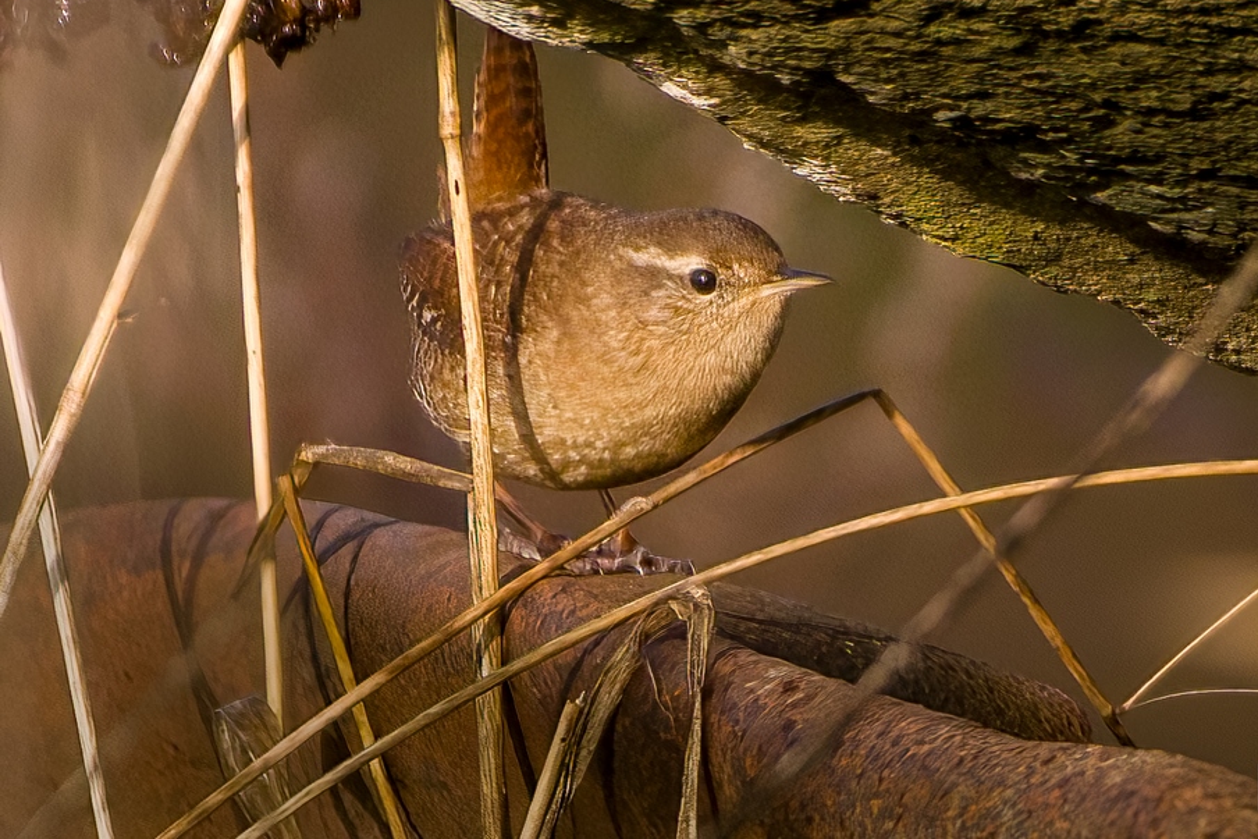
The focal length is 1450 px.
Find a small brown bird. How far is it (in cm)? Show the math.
Location: (589, 310)
Edges: (469, 152), (709, 438)
Apparent span = √((709 − 469)² + (438 − 152)²) = 373 px
Actual span ≈ 6.0 cm
Distance from the camera = focal length × actual span ÷ apparent span = 1450 × 6.0 ÷ 373 = 23.3 cm
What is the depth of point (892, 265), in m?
0.344
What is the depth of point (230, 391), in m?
0.295
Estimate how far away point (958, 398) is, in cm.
34.6
